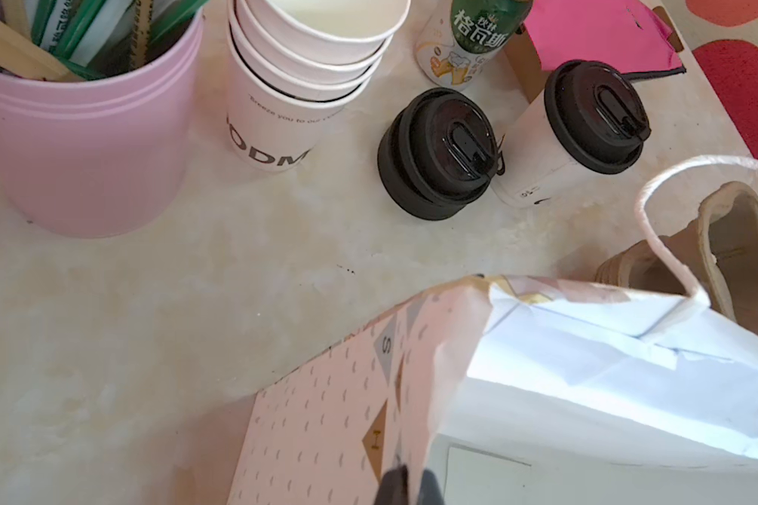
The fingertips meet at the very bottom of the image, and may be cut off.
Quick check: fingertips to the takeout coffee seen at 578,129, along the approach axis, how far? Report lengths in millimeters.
288 mm
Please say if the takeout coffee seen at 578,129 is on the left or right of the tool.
right
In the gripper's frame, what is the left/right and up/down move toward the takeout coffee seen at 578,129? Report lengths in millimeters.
right: 129 mm, then down: 31 mm
